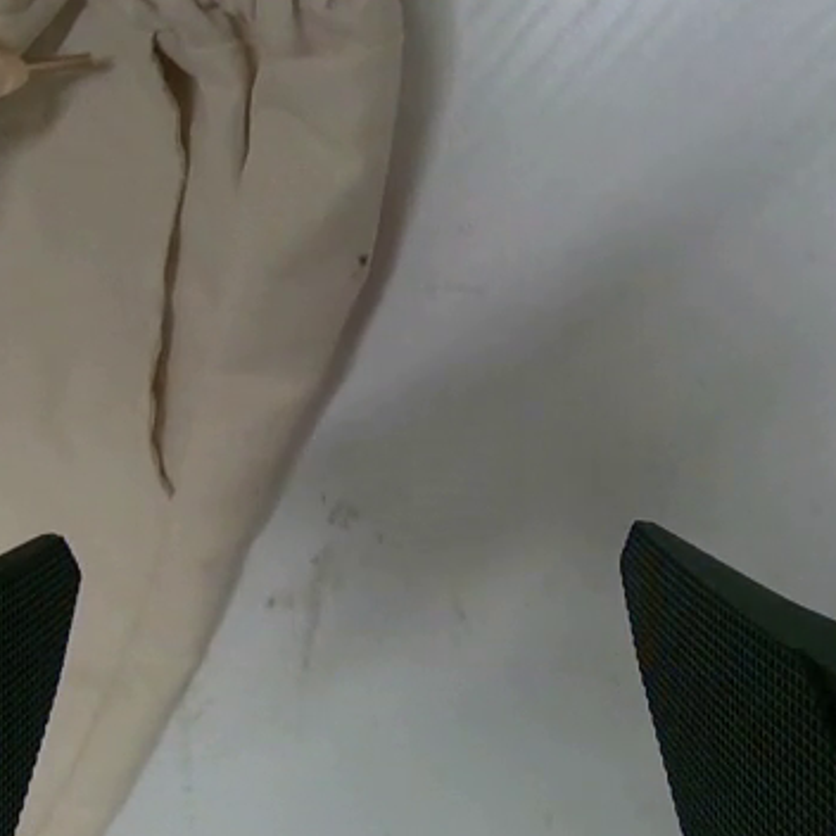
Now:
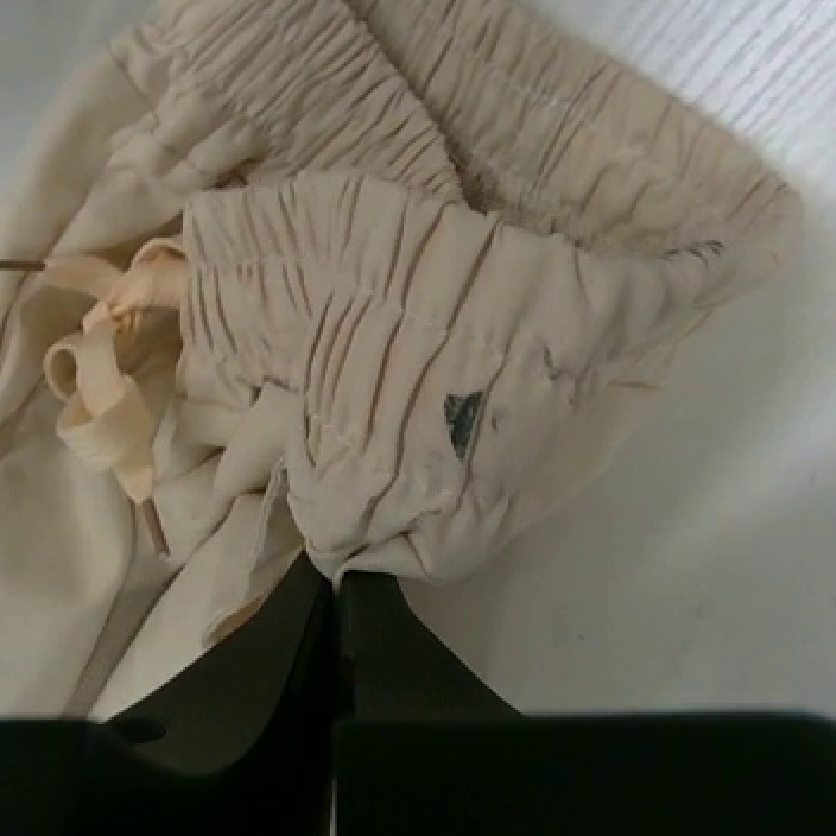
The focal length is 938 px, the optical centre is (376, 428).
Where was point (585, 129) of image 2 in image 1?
out of view
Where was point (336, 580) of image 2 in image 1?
on the gripper
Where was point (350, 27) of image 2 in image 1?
out of view
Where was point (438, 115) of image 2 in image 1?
out of view
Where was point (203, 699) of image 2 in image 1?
on the gripper
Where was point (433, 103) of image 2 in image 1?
out of view
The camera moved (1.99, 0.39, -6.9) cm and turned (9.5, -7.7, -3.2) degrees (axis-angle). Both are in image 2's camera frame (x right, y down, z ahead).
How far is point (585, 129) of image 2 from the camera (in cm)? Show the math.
In image 1: out of view, so can't triangulate
Depth ≈ 19.8 cm
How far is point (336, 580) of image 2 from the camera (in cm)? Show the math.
In image 1: it moves with the camera, so can't triangulate
Depth ≈ 12.3 cm
